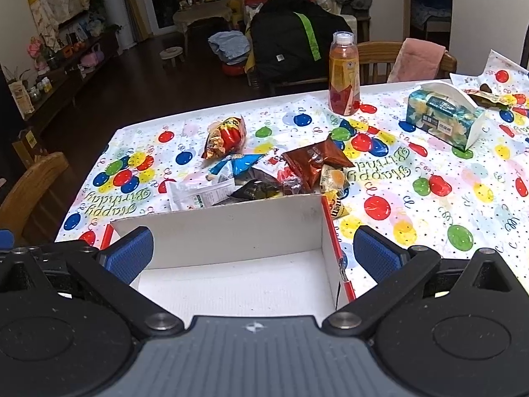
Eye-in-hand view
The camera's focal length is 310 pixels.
Operator: What does the bottle seen at (343, 73) measure across? I need it in millimetres.
Robot: roughly 67 millimeters
Operator: Of the two, the tissue box seen at (445, 117) and the bottle seen at (343, 73), which is closest to the camera?
Robot: the tissue box
